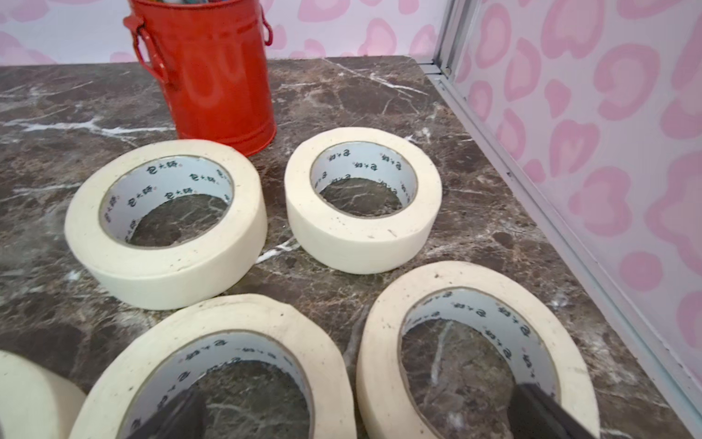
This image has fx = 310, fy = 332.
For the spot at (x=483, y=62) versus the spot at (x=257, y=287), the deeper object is the spot at (x=483, y=62).
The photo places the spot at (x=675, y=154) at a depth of 25 centimeters.
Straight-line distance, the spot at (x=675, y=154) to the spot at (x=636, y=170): 3 centimeters.
